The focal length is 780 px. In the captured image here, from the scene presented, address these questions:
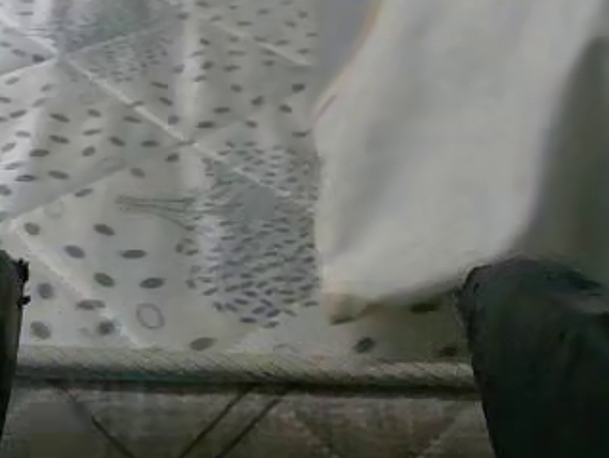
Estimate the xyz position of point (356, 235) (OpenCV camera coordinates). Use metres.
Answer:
(0.016, 0.002, 0.252)

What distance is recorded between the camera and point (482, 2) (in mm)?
260

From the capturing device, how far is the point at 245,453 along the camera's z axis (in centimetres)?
25.7

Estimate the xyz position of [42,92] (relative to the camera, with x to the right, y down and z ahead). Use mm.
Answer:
(-130, -69, 376)

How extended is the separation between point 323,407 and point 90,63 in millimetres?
238

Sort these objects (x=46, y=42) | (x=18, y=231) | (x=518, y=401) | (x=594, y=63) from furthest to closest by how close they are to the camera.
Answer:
(x=46, y=42)
(x=18, y=231)
(x=594, y=63)
(x=518, y=401)

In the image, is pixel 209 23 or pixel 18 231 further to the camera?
pixel 209 23

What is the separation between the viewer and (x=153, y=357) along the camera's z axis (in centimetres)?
25.6

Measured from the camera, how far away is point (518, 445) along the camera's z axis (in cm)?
9.1

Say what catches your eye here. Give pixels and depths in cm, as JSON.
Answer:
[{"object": "pillow", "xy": [566, 41], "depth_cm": 24.1}]

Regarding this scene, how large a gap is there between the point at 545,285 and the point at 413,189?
16.0 cm

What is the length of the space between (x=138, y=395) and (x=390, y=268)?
9.1 cm

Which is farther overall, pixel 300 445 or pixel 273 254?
pixel 273 254

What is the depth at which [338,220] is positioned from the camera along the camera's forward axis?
258 mm

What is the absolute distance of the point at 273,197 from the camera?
1.080ft

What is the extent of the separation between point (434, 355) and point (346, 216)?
0.181 feet

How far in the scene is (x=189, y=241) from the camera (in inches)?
11.88

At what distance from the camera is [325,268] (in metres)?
0.253
